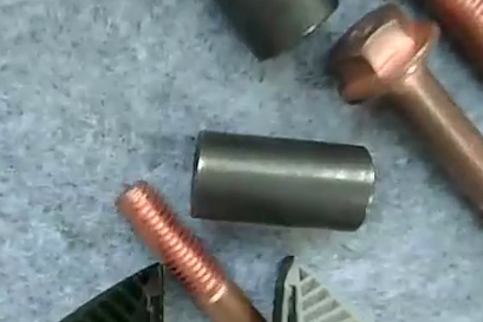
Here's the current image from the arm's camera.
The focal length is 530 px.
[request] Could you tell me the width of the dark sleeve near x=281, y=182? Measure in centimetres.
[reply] I'd estimate 1.7 centimetres.
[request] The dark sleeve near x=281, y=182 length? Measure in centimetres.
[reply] Best guess, 3.3 centimetres.
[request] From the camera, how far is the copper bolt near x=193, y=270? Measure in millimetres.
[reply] 104 millimetres from the camera.
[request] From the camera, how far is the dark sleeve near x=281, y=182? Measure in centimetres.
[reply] Depth: 9.8 centimetres.
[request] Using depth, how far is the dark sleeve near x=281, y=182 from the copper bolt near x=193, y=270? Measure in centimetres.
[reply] ~2.4 centimetres
